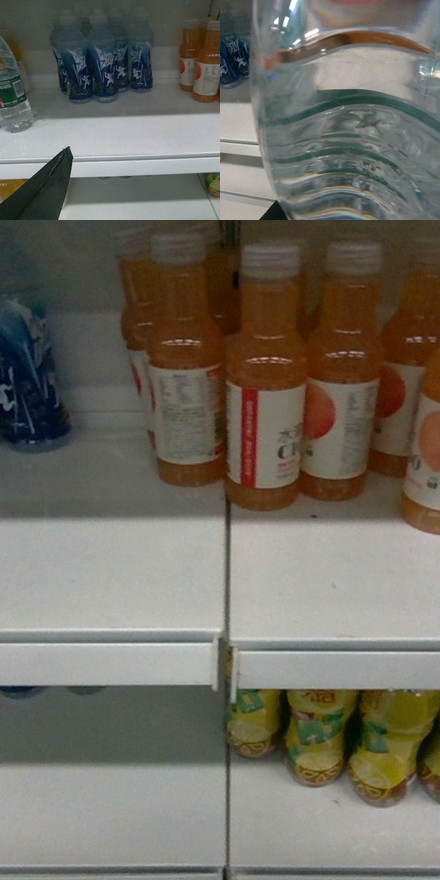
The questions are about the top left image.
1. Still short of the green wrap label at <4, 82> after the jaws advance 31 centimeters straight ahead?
No.
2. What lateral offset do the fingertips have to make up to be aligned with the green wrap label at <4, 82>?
Left 23.5 centimeters.
